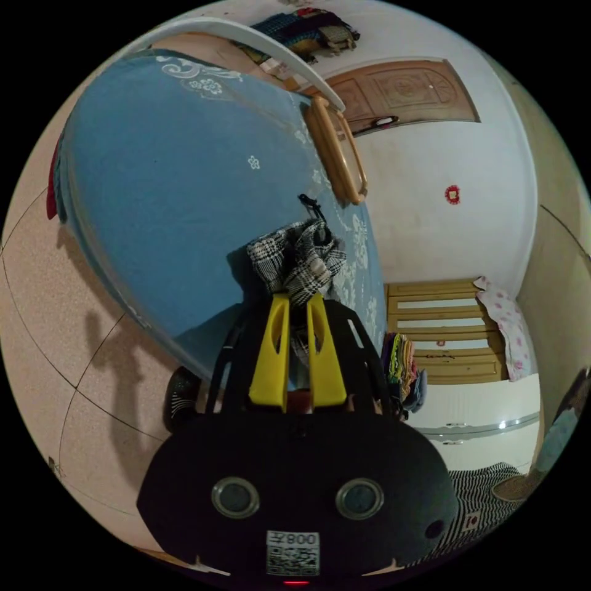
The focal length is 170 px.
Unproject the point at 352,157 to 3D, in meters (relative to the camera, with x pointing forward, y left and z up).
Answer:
(0.638, -0.265, 0.683)

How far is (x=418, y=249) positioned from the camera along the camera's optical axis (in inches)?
101.49

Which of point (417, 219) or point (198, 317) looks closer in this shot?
point (198, 317)

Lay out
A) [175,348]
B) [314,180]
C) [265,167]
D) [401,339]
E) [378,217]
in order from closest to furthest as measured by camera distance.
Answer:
[175,348] → [265,167] → [314,180] → [401,339] → [378,217]

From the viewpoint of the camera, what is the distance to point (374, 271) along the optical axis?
3.368 ft

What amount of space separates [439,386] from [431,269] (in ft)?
7.050

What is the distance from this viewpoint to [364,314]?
31.49 inches

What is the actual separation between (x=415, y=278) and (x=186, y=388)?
3.811 meters

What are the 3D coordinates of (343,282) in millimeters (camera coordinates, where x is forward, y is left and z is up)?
(559, -152, 61)

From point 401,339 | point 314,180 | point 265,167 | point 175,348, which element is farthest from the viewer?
point 401,339

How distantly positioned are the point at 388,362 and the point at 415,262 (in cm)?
247.0

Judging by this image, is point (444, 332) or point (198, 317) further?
point (444, 332)

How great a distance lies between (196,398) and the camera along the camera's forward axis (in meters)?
0.603

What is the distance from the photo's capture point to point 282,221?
0.284 metres

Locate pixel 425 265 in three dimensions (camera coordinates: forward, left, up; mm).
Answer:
(2710, -2430, 676)

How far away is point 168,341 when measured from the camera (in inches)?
5.54

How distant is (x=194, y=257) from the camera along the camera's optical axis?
160 millimetres

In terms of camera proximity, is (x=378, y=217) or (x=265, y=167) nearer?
(x=265, y=167)

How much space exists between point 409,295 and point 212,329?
3.555m

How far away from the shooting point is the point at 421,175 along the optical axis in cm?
174.1

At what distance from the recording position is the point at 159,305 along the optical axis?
13.2cm

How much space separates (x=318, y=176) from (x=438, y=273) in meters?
3.514

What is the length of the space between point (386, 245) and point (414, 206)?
0.860 meters
